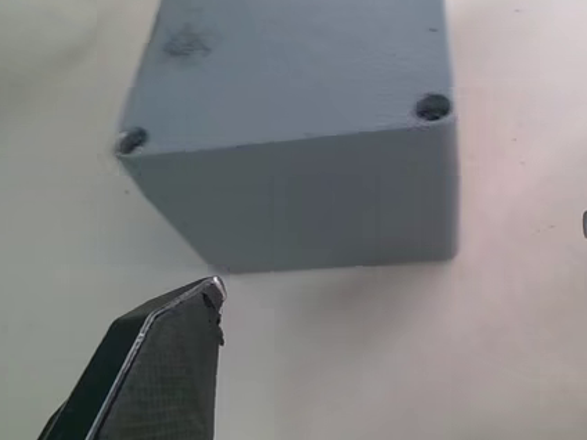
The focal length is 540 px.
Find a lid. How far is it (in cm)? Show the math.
Location: (301, 42)
Endpoints: (144, 58), (444, 25)
Size in pixels = √((444 − 144)² + (58 − 25)²) = 302 px
True size ≈ 7.2 cm
Depth = focal length × true size / size in pixels = 540 × 7.2 / 302 = 12.9 cm
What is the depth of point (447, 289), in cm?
15.3
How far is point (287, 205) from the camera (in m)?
0.130
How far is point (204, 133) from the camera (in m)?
0.114
